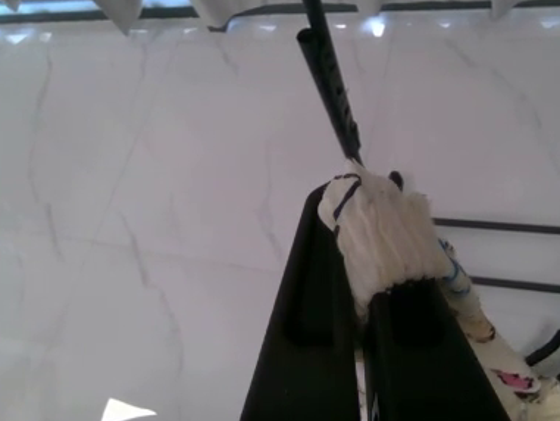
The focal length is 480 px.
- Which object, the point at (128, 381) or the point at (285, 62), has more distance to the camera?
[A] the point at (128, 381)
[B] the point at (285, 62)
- B
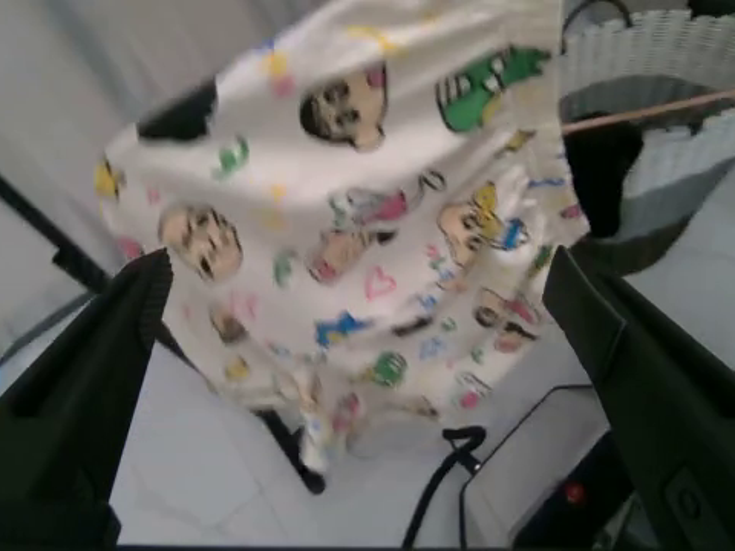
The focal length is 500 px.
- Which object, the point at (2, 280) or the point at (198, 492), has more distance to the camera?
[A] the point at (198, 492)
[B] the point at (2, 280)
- B
